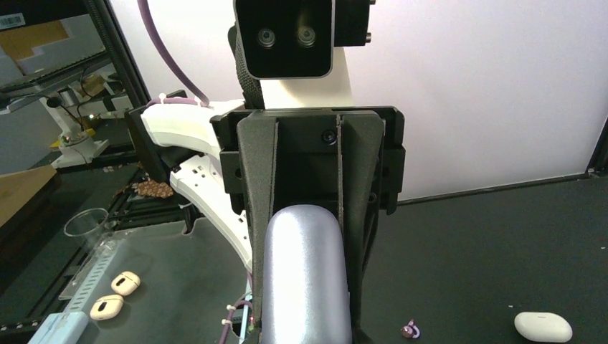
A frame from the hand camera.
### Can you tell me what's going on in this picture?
A black robot gripper holds a smooth silvery, rounded object above a dark work surface with a few small items scattered around, including a white rounded object and a clear cup.

### Nearer to camera: the point near 543,326, or pixel 487,297?
the point near 543,326

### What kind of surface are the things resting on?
They are on a dark, flat work surface with a pale panel behind it.

